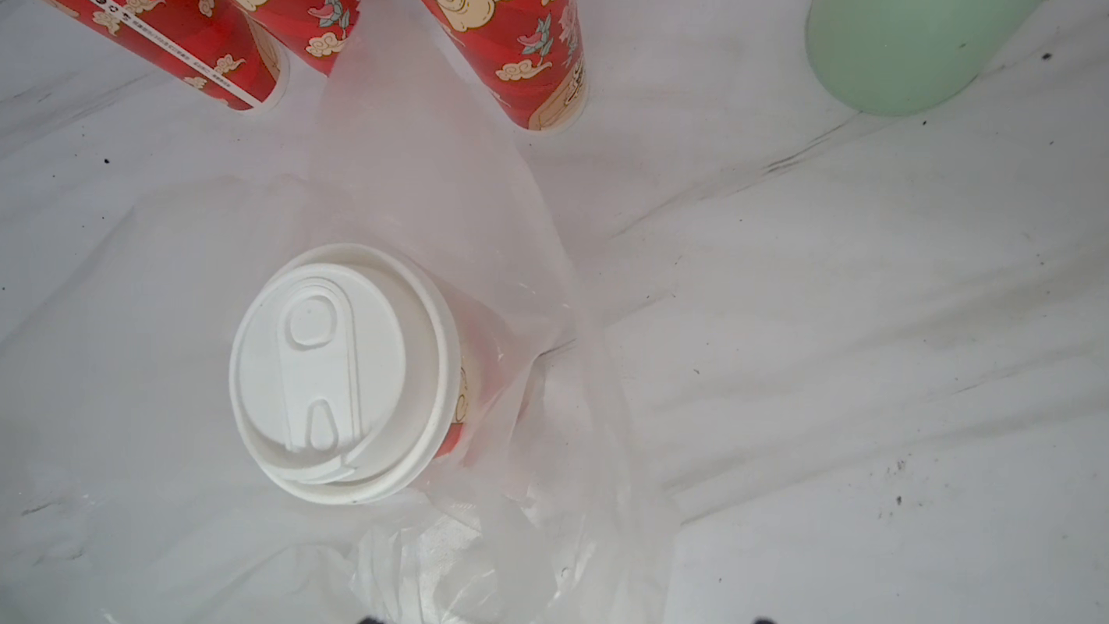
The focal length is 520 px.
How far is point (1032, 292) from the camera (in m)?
0.293
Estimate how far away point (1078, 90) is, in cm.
29.7
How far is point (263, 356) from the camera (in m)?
0.187
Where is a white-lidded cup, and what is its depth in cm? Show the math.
Pixel: (348, 378)
Edge pixels: (333, 245), (358, 502)
Span in the image = sqrt((358 - 333)^2 + (502 - 245)^2) = 258 px
Physical span: about 8.6 cm
Distance from the camera = focal length * physical span / span in the image = 520 * 8.6 / 258 = 17.3 cm
